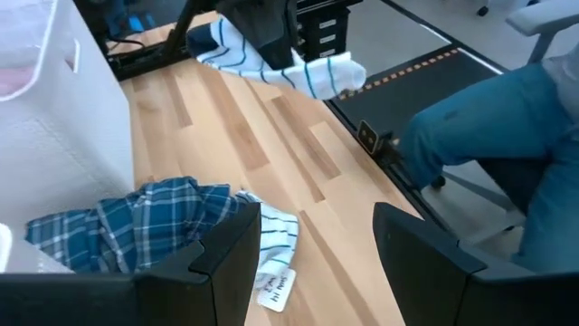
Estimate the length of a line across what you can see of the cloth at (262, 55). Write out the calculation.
Physical span: about 15.7 cm
Endpoints: (187, 34), (363, 84)
Span in pixels = sqrt((363 - 187)^2 + (84 - 34)^2) = 183 px
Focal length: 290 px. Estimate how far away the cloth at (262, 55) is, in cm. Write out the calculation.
Depth = focal length * physical span / span in pixels = 290 * 15.7 / 183 = 24.9 cm
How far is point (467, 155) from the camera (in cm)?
81.5
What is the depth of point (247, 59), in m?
0.248
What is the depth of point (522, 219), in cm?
109.4
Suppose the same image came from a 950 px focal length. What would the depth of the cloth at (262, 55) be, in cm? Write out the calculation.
Depth = focal length * physical span / span in pixels = 950 * 15.7 / 183 = 81.5 cm
